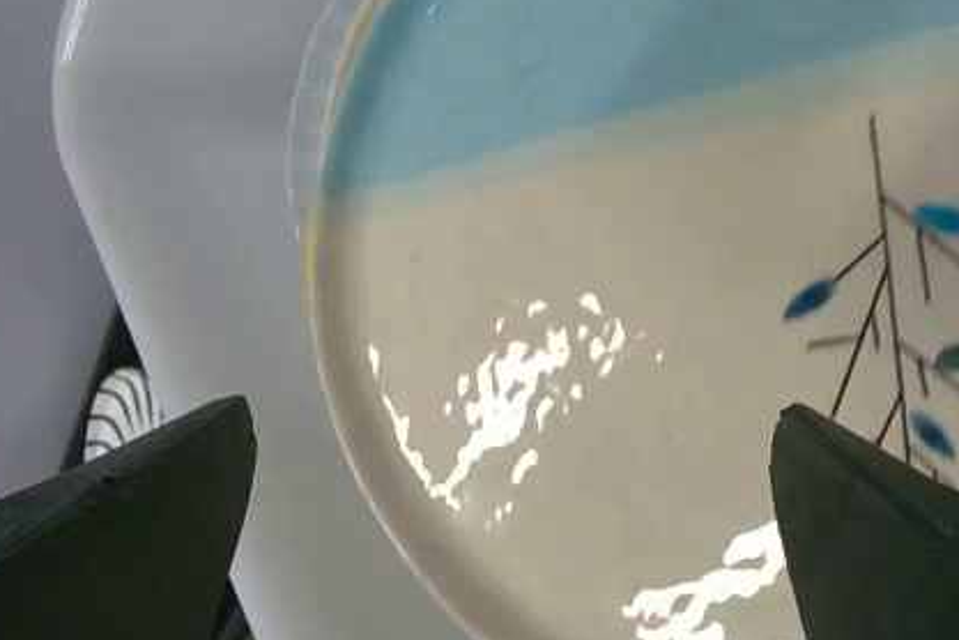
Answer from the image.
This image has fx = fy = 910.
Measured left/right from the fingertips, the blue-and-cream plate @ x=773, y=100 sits 2 in right.
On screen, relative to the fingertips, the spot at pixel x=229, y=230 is higher.
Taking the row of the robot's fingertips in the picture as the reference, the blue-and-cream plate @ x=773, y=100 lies above it.
